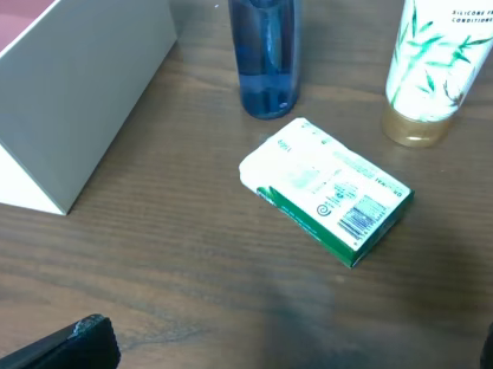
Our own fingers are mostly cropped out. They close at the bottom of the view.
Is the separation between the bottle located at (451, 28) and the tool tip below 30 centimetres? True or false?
true
